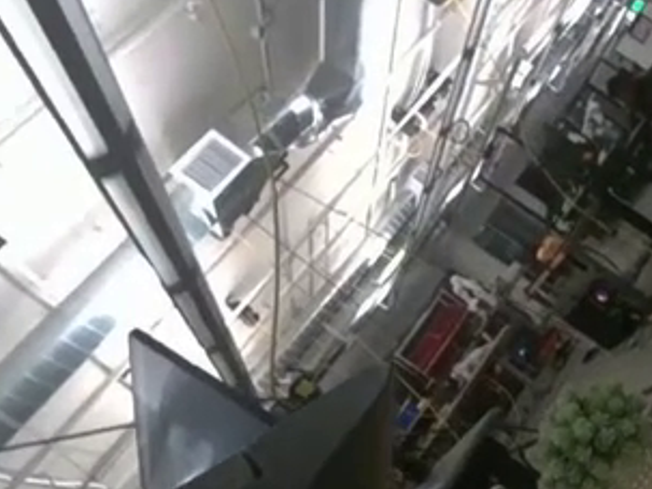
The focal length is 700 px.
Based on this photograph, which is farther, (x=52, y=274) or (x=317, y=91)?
(x=317, y=91)

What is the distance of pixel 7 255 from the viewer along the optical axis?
3.685 meters

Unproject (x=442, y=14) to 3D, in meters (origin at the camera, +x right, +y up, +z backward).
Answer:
(0.861, 1.689, -5.128)

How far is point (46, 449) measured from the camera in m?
4.575

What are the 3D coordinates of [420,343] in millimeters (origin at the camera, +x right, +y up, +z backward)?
(661, -682, -4799)

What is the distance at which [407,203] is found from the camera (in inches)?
202.94

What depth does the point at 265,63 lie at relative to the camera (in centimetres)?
425.4

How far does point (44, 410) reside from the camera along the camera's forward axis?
14.332 ft

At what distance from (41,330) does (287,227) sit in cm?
172.2

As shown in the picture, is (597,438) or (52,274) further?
(52,274)

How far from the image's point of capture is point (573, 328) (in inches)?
184.48

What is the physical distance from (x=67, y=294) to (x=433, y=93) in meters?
2.809

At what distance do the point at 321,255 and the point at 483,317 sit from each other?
121.5 centimetres

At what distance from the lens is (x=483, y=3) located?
510.5 cm

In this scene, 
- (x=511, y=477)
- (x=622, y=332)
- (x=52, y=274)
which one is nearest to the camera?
(x=511, y=477)

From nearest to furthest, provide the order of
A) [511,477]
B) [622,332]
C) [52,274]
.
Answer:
1. [511,477]
2. [52,274]
3. [622,332]

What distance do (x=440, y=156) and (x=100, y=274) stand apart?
2462 millimetres

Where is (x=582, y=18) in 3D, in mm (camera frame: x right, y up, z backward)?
(1893, 1686, -4996)

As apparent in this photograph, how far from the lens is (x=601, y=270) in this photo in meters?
4.692

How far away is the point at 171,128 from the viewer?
388.8 cm

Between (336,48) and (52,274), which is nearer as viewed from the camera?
(52,274)

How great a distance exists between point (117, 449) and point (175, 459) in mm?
3989

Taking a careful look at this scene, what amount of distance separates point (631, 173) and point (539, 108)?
83.2 centimetres
